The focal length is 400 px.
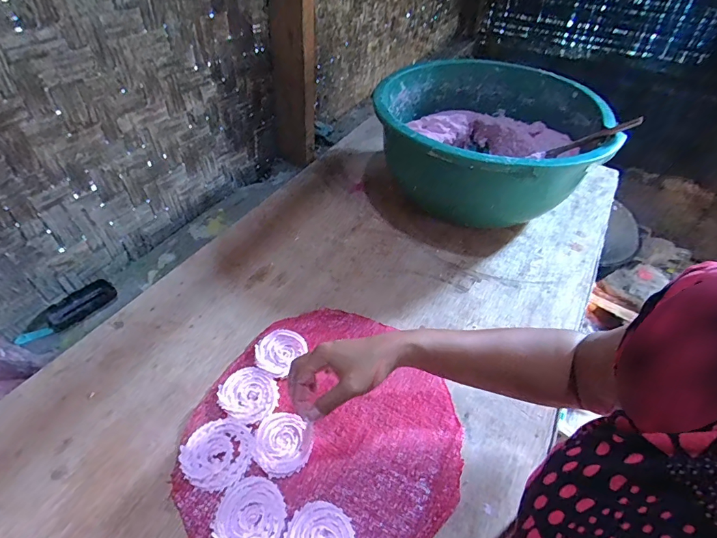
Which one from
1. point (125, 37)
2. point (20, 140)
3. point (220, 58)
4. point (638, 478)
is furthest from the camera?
point (220, 58)

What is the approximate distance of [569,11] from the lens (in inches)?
65.35

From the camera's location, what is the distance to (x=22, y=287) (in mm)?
663

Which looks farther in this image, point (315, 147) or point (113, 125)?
point (315, 147)

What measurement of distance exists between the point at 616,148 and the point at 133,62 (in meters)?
0.821

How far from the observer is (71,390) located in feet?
1.761

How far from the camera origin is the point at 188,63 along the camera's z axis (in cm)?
76.6

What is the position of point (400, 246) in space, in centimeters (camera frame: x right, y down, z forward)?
(8.1, -4.4, 76.2)

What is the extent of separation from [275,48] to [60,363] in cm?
75.6

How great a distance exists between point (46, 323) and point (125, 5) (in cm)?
54.9

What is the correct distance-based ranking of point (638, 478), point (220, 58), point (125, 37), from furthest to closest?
point (220, 58) > point (125, 37) > point (638, 478)

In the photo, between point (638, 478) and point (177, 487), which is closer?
point (638, 478)

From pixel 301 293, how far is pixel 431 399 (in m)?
0.272

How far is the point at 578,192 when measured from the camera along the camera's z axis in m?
0.892

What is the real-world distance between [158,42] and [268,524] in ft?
2.526

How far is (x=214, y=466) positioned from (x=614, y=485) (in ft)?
1.334

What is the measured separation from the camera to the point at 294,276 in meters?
0.704

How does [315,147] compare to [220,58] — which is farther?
[315,147]

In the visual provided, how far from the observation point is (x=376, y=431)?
1.675 ft

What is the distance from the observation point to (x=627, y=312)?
1729 millimetres

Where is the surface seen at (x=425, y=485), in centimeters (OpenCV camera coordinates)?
(7.9, 25.4, 46.6)

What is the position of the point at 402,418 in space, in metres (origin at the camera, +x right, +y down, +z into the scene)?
(0.058, 0.197, 0.525)

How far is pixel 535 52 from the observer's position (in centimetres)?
175.6
